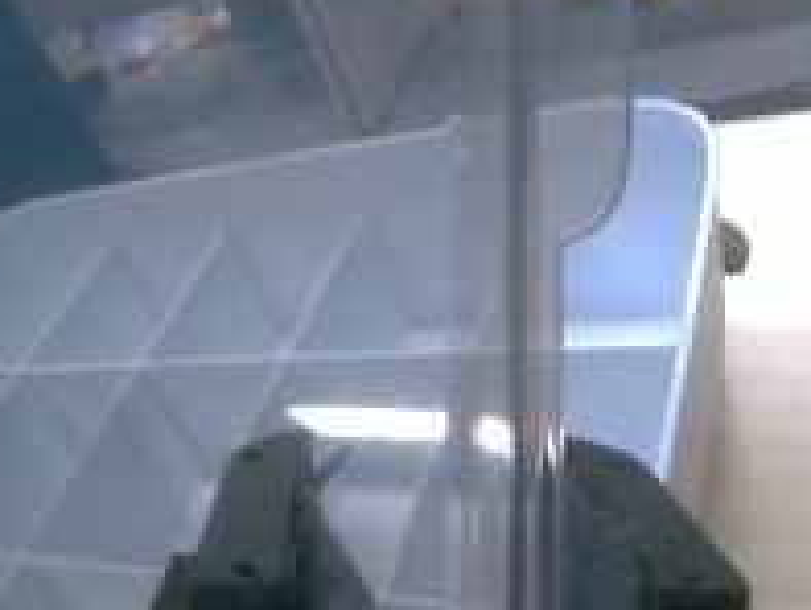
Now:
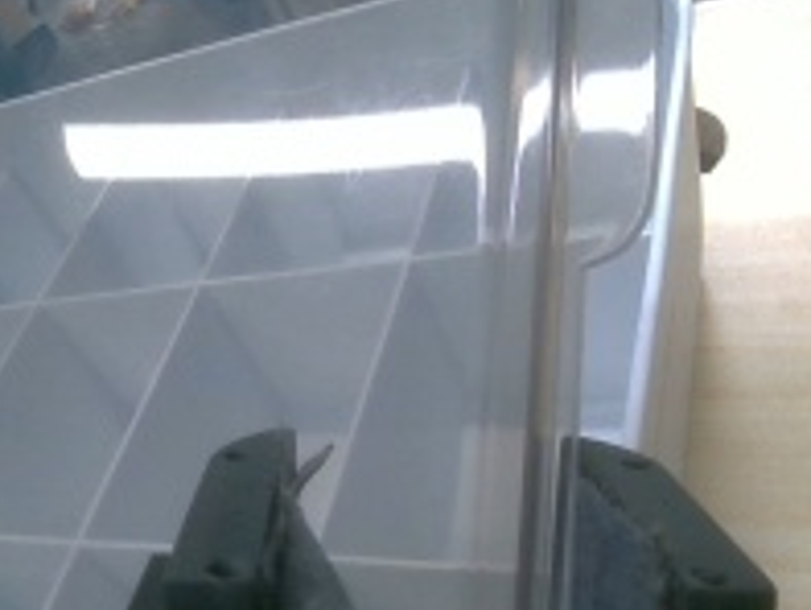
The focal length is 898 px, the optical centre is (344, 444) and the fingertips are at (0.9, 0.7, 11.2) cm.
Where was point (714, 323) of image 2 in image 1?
[731, 418]
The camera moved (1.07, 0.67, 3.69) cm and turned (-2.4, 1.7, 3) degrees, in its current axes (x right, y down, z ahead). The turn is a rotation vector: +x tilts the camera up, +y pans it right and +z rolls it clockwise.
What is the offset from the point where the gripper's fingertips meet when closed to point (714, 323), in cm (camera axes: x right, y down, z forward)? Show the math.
Match in image 1: (731, 418)
Lens distortion: small
Without the rotation = (731, 418) rotated by (2.4, -1.7, -3) degrees = (698, 361)
Parallax in y = 361 - 323 = 38 px
Pixels from centre = 361 - 444 = -83 px
Depth = (focal length × move down - pixels from centre × move ahead) / parallax = (898 × 0.67 - (-83) × 3.69) / 38 = (601.66 - (-306.27)) / 38 = 907.93 / 38 = 23.9 cm
Right of the camera = (x - centre x) × depth / focal length = (714 - 344) × 23.9 / 898 = 9.8 cm
Down from the camera = (y - centre y) × depth / focal length = (323 - 444) × 23.9 / 898 = -3.2 cm
From the fingertips = (right, down, depth) - fingertips = (9.8, -3.2, 23.9) - (0.9, 0.7, 11.2) = (8.9, -3.9, 12.7) cm
Between the fingers? no
